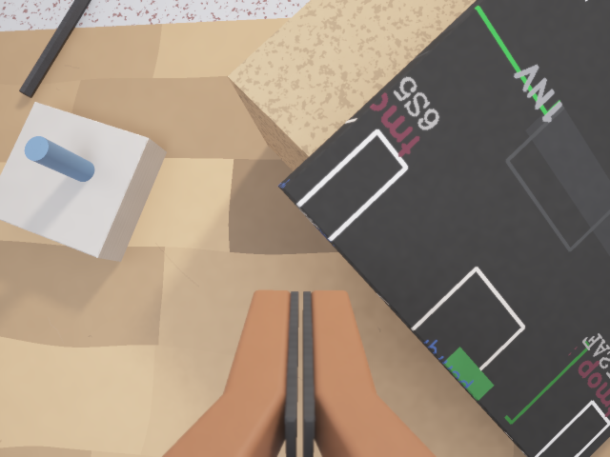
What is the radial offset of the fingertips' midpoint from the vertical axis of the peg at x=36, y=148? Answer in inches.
5.4in
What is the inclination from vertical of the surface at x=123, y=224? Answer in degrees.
0°
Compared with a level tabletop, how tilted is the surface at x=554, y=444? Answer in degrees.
28°
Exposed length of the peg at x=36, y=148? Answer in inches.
1.2in
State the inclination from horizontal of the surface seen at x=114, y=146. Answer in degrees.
0°
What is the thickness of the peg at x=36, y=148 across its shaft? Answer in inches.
0.4in
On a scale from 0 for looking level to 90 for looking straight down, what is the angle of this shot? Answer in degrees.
77°
